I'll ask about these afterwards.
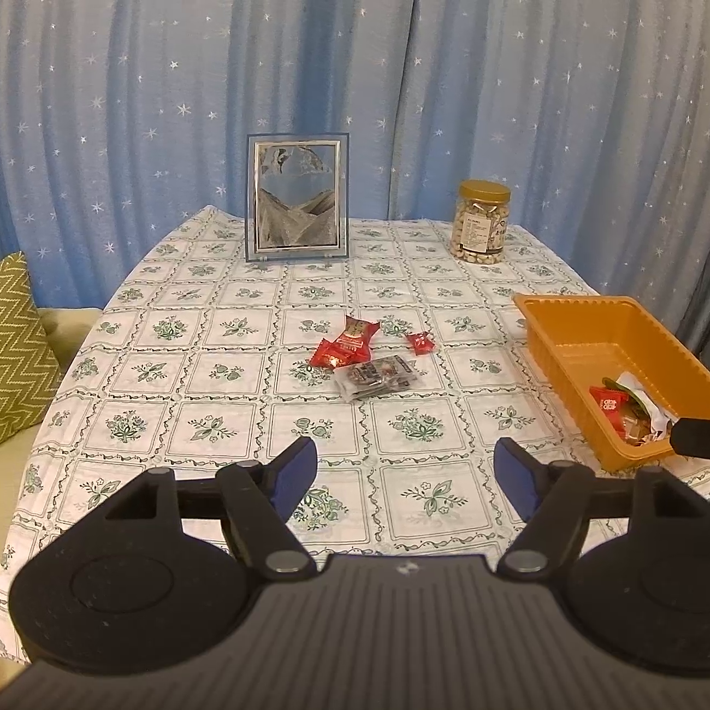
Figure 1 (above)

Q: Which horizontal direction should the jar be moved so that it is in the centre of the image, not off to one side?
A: Left.
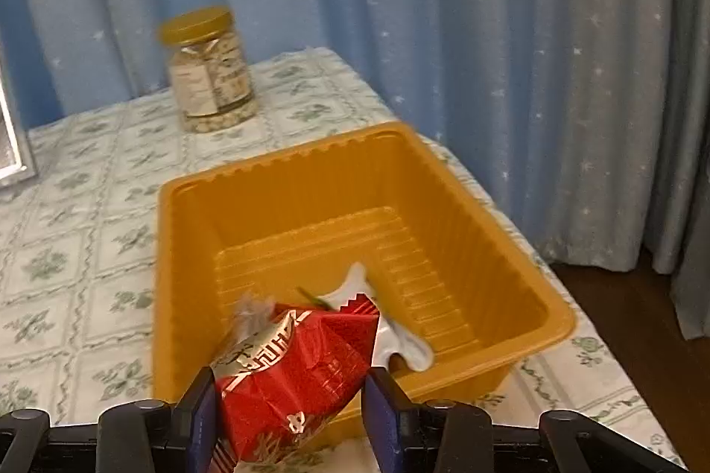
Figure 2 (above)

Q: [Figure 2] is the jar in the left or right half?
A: Left.
